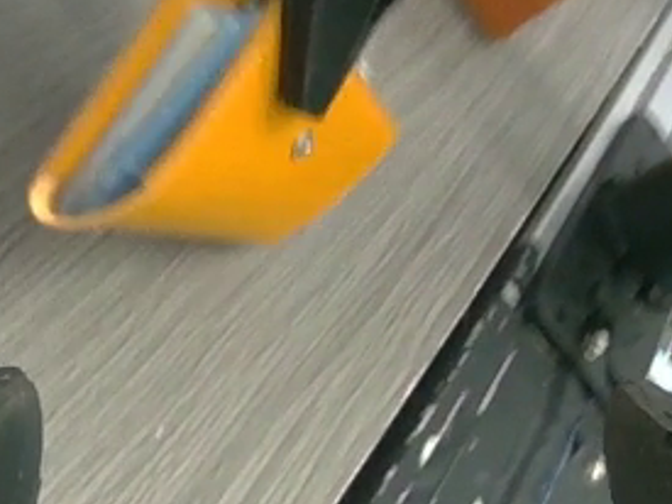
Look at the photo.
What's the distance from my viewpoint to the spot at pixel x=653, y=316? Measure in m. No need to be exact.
0.49m

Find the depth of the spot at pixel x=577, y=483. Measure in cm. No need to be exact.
41cm

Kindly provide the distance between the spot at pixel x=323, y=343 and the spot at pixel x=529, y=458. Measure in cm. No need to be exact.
10cm

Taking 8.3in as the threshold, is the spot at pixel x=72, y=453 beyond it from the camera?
yes

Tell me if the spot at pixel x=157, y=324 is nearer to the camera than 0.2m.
no

